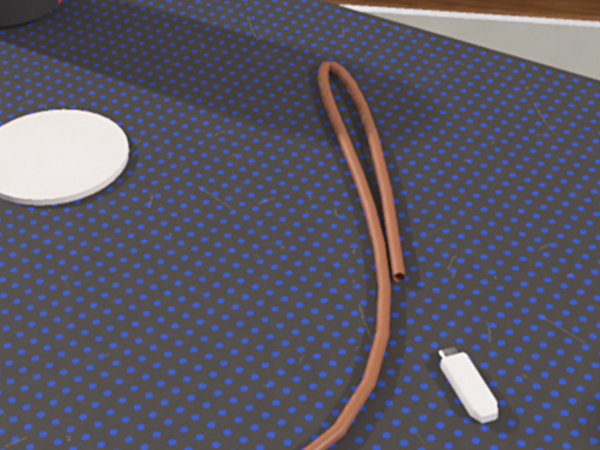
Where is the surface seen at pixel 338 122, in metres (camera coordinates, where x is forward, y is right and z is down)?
(0.773, 0.022, -0.059)

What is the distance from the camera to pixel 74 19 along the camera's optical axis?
0.89 m

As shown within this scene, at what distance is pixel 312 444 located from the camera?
58.3 cm

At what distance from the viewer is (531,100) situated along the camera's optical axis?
79.7 cm

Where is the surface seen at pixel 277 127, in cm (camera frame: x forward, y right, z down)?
(78.2, -1.3, -5.7)

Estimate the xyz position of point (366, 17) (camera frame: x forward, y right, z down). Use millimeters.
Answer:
(877, 43, -135)

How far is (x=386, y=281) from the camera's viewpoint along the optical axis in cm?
66.6

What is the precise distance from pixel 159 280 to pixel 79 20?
0.890ft

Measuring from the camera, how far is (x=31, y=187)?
737 mm

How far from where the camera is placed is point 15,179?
2.437ft

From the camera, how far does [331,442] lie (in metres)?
0.59

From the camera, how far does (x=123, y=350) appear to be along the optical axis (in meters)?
0.64

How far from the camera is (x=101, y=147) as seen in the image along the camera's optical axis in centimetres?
76.4
